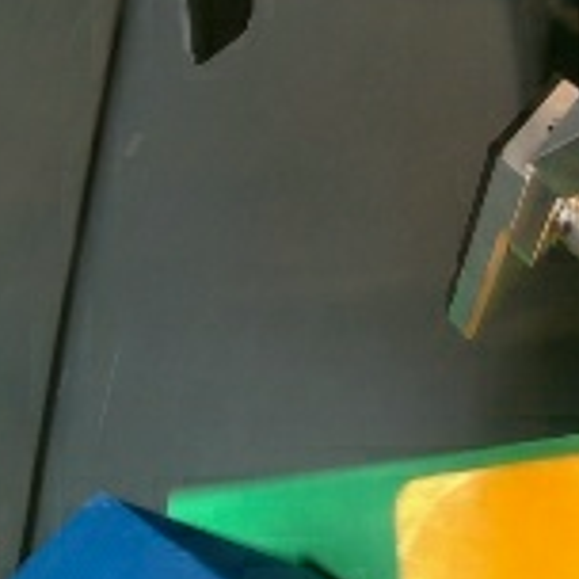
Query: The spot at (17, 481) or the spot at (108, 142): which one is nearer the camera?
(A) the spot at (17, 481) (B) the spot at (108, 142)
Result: A
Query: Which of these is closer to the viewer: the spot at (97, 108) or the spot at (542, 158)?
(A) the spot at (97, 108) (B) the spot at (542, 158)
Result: B
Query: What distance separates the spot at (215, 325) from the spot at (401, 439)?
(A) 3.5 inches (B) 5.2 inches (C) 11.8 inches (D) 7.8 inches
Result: A
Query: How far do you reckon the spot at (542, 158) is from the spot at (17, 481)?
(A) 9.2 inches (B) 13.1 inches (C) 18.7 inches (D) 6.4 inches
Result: A
